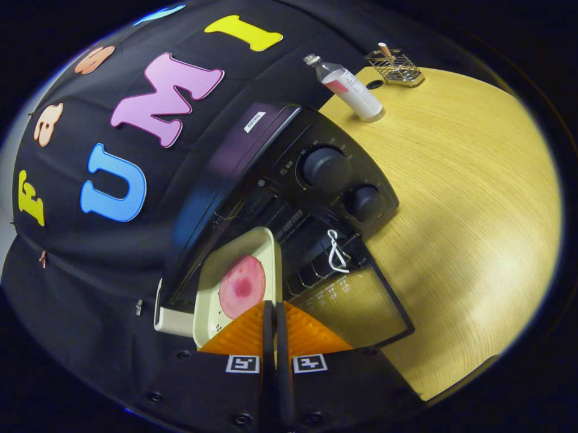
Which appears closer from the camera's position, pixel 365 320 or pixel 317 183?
pixel 317 183

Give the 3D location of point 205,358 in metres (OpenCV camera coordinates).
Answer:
(-0.034, 0.070, 0.057)

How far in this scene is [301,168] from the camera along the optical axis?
145 millimetres

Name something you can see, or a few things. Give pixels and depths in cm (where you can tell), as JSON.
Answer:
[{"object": "black toaster oven", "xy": [268, 150], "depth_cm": 13.0}, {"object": "wire basket", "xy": [394, 66]}, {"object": "plastic bottle", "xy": [349, 89], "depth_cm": 27.0}, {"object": "wooden table", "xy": [472, 198]}, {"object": "cream tray", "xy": [244, 246]}]

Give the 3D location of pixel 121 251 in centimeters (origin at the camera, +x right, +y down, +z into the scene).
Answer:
(-76.0, 17.7, 64.8)

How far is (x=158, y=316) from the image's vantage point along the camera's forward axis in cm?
36.4

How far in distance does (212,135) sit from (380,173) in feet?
1.973

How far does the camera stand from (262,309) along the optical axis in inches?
4.86

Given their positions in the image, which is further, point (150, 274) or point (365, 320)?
point (150, 274)

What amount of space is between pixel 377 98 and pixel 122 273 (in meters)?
1.279

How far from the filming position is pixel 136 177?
0.550 metres

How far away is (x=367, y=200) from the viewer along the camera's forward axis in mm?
169

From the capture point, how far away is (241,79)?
1.622 feet

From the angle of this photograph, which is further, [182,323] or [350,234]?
[182,323]

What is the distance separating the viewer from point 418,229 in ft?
0.687

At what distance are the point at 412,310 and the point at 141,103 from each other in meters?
0.883

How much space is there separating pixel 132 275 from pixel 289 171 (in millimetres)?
1051

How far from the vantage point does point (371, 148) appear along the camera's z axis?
322 millimetres
